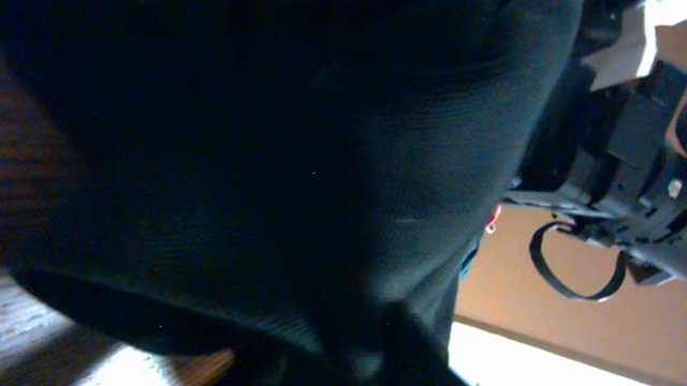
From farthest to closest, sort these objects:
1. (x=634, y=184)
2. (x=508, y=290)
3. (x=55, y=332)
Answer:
(x=508, y=290) → (x=634, y=184) → (x=55, y=332)

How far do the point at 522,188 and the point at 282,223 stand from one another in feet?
0.451

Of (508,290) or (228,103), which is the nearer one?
(228,103)

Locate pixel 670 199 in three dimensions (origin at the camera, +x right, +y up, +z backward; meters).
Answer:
(0.154, -0.003, -0.162)

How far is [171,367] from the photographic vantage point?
0.295 feet

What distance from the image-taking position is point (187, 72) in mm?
68

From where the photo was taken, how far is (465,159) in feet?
0.262

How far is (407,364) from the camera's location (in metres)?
0.065

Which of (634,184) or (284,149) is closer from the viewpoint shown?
(284,149)

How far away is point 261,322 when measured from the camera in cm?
7.5

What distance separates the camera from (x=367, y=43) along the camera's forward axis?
2.86 inches

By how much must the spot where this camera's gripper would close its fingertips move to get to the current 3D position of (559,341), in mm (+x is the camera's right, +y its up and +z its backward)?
(490, -302, -688)

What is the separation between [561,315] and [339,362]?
2.877ft

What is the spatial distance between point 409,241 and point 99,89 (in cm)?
6.7

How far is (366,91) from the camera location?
7.0 cm

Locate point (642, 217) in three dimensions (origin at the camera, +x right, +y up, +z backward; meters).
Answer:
(0.146, -0.011, -0.169)

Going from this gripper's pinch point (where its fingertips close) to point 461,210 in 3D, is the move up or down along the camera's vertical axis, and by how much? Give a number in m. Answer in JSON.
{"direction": "up", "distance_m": 0.030}

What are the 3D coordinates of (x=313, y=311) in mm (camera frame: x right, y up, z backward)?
(-7, -26, -77)

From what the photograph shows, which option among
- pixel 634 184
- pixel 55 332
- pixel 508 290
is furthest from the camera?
pixel 508 290

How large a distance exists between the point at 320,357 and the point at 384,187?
0.139 feet

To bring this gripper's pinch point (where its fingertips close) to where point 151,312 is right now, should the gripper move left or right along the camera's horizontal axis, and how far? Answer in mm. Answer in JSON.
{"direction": "left", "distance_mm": 39}

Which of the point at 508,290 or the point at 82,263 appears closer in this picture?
the point at 82,263

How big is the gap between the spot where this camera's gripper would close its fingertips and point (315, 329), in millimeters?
18

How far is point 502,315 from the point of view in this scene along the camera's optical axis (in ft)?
2.717

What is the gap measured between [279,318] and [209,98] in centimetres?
4.8

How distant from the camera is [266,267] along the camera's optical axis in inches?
2.91

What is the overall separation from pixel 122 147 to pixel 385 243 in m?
0.055
